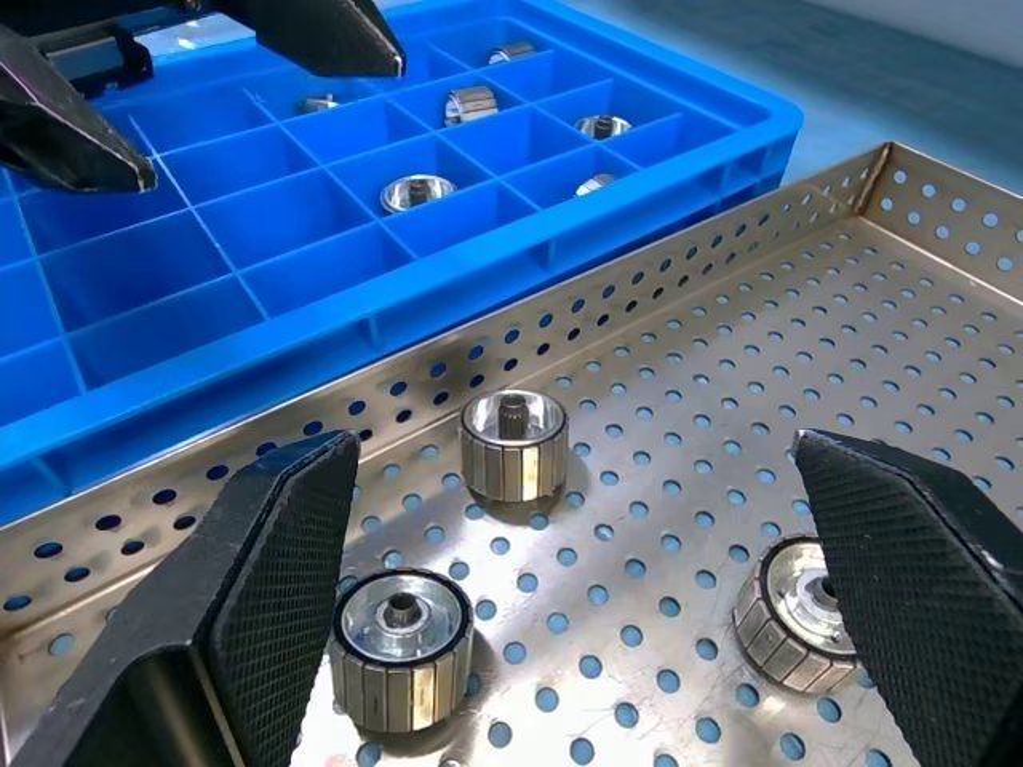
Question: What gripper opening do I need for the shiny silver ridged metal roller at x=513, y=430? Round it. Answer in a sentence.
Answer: To grasp the shiny silver ridged metal roller at x=513, y=430, the gripper must open about 3 centimeters.

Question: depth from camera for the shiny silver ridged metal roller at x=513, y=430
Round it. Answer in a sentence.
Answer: Seen from the camera, the shiny silver ridged metal roller at x=513, y=430 lies at a depth of 20 centimeters.

